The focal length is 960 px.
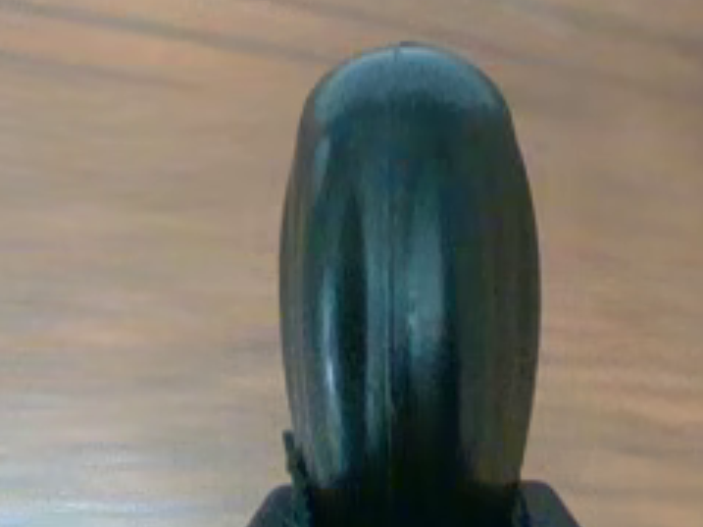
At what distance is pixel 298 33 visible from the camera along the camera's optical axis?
0.269 meters

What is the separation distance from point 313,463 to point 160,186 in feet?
0.644

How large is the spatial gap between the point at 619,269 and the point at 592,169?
1.11 inches

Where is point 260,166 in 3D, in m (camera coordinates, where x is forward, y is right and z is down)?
(0.267, -0.025, -0.027)

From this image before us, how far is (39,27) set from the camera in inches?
10.87

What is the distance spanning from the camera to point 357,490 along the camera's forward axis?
0.260ft

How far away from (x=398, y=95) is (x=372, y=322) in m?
0.019

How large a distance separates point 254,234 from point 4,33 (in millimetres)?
94

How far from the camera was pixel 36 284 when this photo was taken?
27.1 centimetres

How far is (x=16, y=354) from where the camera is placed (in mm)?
270

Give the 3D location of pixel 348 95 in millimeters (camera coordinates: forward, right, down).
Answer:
(81, 0, -14)

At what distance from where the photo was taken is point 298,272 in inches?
3.32

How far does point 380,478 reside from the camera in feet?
0.257

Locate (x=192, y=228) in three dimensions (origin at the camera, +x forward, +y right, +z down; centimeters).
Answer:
(26.8, -4.4, -1.0)

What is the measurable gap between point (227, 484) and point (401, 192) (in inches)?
7.80

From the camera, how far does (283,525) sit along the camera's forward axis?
8.5cm

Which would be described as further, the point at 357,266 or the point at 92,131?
the point at 92,131

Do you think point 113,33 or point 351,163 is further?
point 113,33

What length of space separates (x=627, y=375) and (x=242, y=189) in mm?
117

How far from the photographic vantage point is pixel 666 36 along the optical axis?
0.260 m

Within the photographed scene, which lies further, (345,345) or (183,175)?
(183,175)
